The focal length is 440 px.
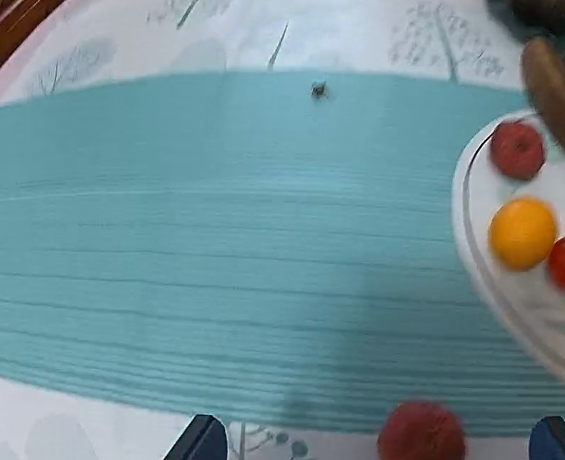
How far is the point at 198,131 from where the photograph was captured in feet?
0.88

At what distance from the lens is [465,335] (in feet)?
0.57

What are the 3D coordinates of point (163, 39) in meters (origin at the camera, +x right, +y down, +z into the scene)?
(-0.109, -0.166, 0.349)

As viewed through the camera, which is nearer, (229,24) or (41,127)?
(41,127)

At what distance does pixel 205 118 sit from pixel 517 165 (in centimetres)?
18.8

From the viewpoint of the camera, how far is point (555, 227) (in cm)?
17.4

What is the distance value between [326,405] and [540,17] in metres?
0.34

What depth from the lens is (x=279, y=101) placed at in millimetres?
275

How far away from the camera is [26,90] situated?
350 millimetres

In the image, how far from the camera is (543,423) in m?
0.09

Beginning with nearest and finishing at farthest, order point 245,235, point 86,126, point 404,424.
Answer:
point 404,424
point 245,235
point 86,126

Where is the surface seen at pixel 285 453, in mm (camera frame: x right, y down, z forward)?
(-1, 86, 156)

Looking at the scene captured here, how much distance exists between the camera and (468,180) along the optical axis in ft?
0.73

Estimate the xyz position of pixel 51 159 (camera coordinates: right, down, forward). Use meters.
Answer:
(-0.165, -0.055, 0.280)

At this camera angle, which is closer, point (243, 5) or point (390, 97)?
point (390, 97)

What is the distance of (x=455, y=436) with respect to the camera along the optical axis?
0.421ft

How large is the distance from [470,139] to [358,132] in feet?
0.22

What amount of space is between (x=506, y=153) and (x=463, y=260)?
0.07 meters

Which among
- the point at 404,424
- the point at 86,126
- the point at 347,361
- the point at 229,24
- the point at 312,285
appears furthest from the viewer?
the point at 229,24

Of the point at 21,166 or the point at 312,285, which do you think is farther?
the point at 21,166

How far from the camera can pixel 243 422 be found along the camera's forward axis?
16.6 cm

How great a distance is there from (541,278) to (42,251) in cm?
27.2

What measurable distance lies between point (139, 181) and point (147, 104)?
0.08 meters
